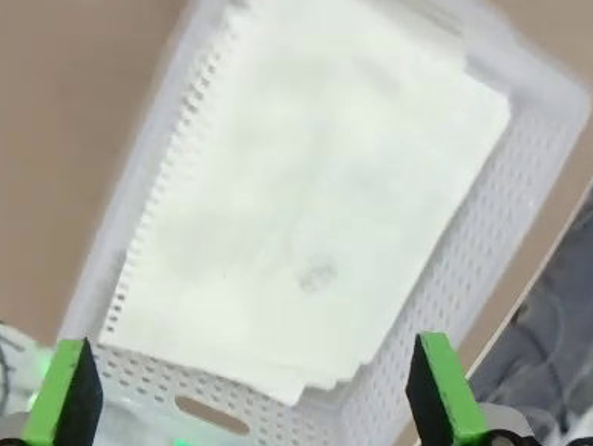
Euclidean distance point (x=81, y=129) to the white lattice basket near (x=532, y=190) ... 28.2cm.
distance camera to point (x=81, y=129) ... 34.5cm.
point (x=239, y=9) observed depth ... 28.5cm.
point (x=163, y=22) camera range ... 32.9cm.
